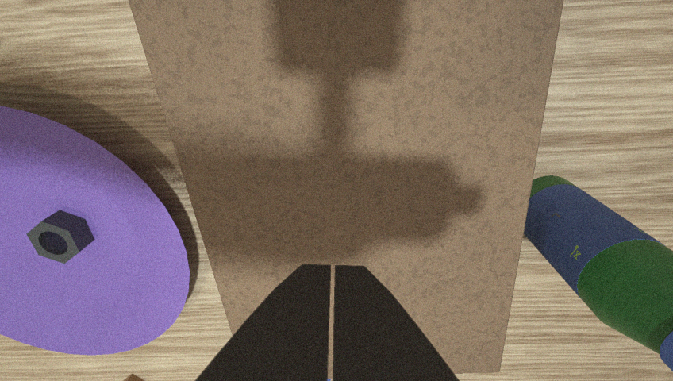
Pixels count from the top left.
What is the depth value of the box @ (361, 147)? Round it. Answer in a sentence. The z-distance from the camera to the box @ (361, 147) is 0.14 m.
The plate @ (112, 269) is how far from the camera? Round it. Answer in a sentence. Relative to the camera, the plate @ (112, 269) sits at a depth of 0.27 m.
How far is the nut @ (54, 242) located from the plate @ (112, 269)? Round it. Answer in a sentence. The straight-line distance between the nut @ (54, 242) and the plate @ (112, 269) is 0.04 m.
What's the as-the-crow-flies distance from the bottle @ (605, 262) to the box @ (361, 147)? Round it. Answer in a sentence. The real-world distance between the bottle @ (605, 262) and the box @ (361, 147) is approximately 0.13 m.
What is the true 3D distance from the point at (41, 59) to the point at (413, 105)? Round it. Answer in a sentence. In the real scene, the point at (41, 59) and the point at (413, 105) are separated by 0.23 m, point to point.
